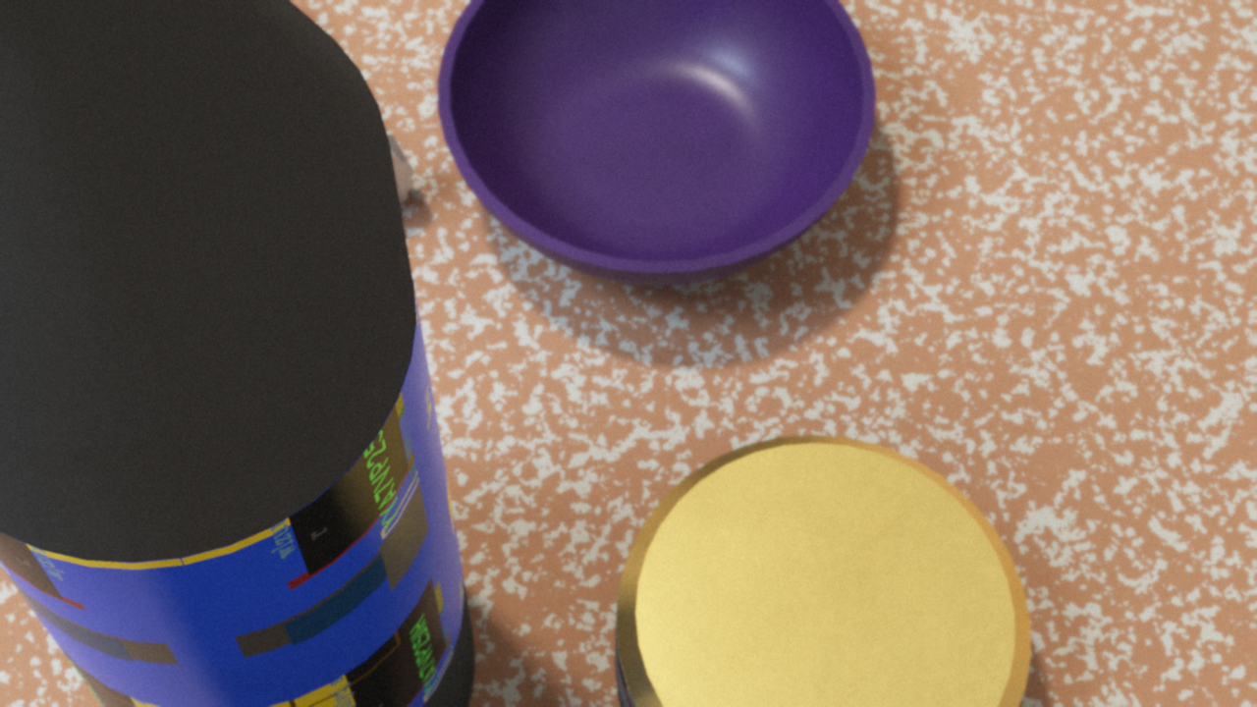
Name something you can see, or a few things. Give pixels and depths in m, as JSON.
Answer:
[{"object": "bowl", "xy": [656, 127], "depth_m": 0.475}]

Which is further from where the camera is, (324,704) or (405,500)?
(324,704)

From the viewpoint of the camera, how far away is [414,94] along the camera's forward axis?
0.484m

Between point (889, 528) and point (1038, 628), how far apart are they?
52 mm

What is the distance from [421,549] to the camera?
0.315 meters

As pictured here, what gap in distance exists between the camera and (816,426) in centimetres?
43.8

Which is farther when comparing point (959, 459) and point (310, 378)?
point (959, 459)

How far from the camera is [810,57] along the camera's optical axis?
1.535 ft

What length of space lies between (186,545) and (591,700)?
166 millimetres

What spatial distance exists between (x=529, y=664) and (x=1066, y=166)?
7.44 inches

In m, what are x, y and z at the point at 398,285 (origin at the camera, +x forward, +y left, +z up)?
(0.257, 0.032, 0.009)

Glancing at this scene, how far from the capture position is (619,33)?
0.483 m

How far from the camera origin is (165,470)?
0.236 meters

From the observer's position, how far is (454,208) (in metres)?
0.467

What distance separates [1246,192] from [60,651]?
30.7cm

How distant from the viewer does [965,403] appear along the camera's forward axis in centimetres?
44.2

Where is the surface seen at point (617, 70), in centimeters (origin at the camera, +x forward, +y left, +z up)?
(48.3, 0.3, 7.3)

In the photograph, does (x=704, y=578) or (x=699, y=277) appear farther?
(x=699, y=277)
